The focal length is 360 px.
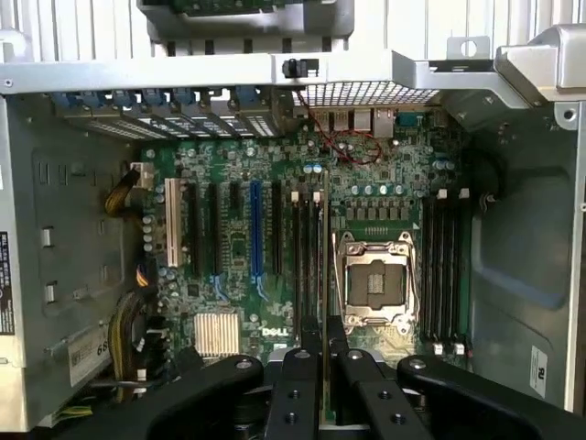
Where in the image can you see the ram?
(326, 247)

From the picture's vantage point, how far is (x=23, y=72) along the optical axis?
20.3cm

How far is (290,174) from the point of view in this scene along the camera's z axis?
35.0cm

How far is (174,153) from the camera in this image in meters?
0.354

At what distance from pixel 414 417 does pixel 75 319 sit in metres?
0.273

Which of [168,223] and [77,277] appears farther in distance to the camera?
[168,223]

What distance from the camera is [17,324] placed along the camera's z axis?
0.726 feet

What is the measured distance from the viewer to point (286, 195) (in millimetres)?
351

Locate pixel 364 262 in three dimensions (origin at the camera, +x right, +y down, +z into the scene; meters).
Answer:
(0.069, 0.037, 0.345)

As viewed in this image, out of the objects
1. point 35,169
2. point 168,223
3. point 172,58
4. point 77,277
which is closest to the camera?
point 172,58

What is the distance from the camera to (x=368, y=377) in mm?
98

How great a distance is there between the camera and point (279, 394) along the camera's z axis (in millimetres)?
85

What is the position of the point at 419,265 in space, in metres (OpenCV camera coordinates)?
(0.124, 0.040, 0.350)

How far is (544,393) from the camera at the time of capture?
23.1 cm

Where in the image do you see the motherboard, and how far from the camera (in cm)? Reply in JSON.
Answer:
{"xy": [229, 276], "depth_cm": 36.1}

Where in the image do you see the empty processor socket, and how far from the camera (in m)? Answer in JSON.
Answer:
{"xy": [375, 285], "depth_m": 0.351}

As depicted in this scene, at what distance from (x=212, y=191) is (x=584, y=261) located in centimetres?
28.6

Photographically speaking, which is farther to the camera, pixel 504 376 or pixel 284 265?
pixel 284 265

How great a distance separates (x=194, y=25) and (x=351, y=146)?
0.196 metres

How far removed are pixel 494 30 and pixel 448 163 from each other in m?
0.139
